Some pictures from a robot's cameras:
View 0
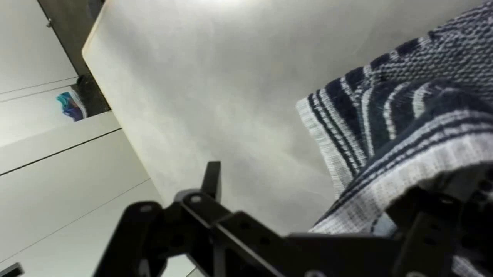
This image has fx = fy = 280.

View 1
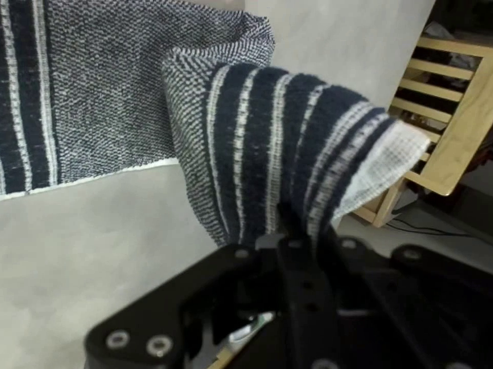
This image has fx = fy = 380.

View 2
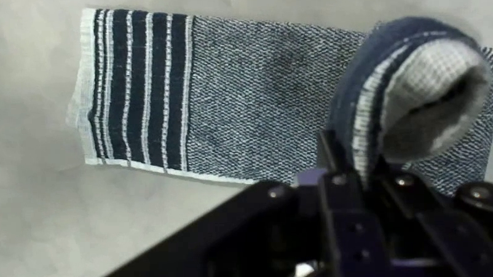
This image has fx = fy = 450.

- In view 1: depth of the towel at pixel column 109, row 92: 30.4 centimetres
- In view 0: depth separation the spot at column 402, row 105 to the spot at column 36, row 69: 196.9 centimetres
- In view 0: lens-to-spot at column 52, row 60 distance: 225.0 centimetres
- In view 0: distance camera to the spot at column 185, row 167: 46.2 centimetres
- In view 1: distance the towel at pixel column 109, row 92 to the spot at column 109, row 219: 14.3 centimetres
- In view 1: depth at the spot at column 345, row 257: 12.1 centimetres
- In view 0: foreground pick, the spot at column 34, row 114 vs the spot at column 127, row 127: the spot at column 127, row 127
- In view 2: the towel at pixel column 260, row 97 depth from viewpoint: 41.6 centimetres
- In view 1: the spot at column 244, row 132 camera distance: 16.8 centimetres
